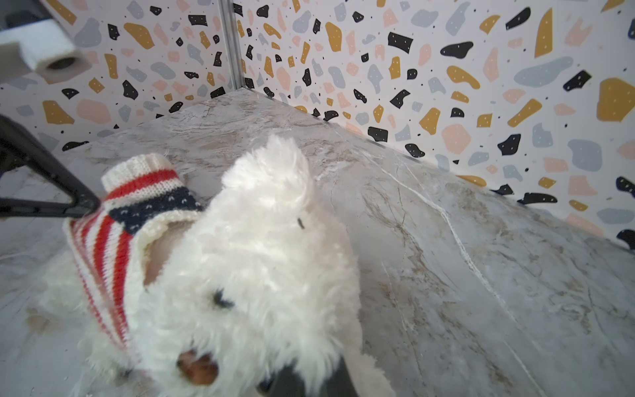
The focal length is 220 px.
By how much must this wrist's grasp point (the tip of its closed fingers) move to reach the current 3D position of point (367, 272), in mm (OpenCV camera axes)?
(81, 52, 226)

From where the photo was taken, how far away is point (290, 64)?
644 millimetres

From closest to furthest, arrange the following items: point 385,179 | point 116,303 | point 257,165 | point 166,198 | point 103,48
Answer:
point 257,165, point 116,303, point 166,198, point 385,179, point 103,48

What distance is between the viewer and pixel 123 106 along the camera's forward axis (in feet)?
1.901

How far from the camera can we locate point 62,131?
51.0 cm

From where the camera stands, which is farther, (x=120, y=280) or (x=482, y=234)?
(x=482, y=234)

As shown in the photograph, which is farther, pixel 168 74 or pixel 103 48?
pixel 168 74

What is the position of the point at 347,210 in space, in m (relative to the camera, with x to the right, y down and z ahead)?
(0.063, 0.025, 0.400)

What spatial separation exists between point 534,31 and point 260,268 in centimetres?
52.4

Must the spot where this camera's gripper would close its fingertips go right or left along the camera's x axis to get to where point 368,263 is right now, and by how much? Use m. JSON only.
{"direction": "right", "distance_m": 0.085}

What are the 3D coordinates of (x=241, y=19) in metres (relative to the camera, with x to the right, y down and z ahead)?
(-0.210, -0.491, 0.666)

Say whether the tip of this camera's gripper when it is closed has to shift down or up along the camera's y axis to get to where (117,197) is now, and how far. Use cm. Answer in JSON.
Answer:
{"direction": "up", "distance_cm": 4.9}

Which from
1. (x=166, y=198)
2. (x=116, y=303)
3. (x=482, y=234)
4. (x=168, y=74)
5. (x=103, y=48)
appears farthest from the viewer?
(x=168, y=74)

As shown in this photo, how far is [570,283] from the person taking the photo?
0.325 m

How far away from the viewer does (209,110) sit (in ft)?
2.079

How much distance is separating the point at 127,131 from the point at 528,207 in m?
0.900

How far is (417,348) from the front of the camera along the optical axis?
25.8 centimetres

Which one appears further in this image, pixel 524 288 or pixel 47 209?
pixel 524 288

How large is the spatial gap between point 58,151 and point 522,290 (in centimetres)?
93.3

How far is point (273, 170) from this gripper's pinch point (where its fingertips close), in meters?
0.067

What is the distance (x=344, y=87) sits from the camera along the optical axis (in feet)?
1.913

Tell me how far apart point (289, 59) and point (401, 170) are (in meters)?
0.434

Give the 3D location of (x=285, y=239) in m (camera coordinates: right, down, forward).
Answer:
(-0.010, 0.016, 0.087)

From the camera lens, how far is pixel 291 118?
0.626 meters

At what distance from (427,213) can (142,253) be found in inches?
16.24

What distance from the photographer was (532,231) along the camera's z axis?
1.278 ft

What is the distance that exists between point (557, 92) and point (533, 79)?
4.0 centimetres
